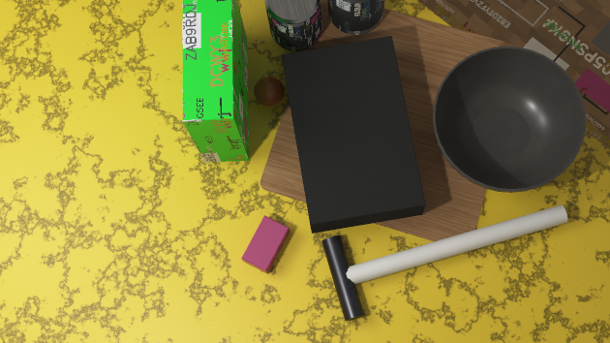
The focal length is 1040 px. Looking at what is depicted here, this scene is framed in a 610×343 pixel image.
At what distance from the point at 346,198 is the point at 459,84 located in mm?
225

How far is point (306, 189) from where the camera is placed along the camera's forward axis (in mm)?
1359

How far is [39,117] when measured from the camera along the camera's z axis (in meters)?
1.467

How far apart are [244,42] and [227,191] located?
0.683 ft

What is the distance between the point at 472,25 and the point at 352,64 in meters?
0.827

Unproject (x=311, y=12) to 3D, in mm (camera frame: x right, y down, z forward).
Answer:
(8, -210, 1369)

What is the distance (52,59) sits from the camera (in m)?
1.488

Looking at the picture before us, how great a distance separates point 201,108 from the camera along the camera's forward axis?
1.252m

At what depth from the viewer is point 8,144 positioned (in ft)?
4.788

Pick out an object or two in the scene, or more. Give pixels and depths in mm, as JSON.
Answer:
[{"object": "ball", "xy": [268, 91], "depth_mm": 1419}, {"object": "hammer", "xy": [425, 254], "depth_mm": 1371}, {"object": "bowl", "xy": [508, 119], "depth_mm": 1431}]

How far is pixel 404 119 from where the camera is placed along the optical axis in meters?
1.377

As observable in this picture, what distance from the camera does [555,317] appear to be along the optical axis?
1369mm

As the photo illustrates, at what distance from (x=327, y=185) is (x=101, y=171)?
12.81 inches

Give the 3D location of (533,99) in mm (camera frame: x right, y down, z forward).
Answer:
(313, -99, 1424)

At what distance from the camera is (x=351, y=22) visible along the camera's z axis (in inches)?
56.16
